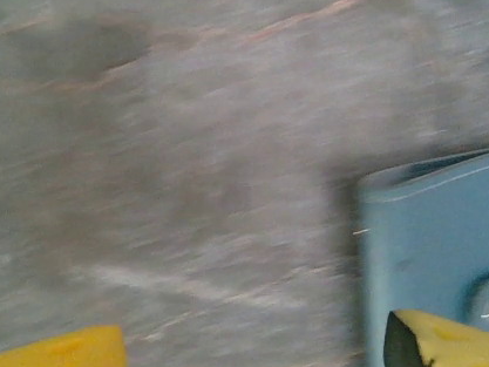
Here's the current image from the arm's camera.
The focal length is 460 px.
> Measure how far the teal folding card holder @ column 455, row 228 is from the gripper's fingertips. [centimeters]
8.5
